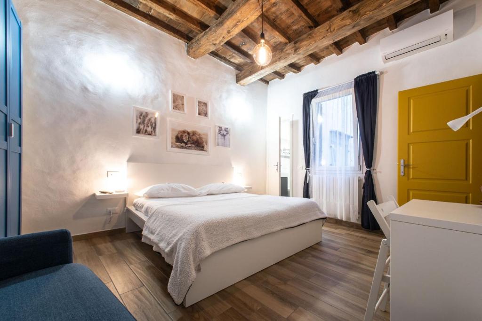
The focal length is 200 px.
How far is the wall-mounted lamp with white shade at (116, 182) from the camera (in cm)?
279.5
